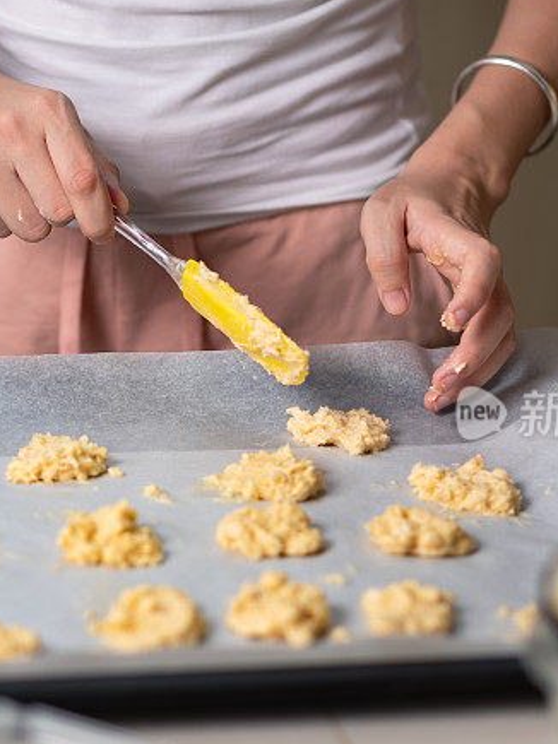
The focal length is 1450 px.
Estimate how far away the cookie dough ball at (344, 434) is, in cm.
116.8
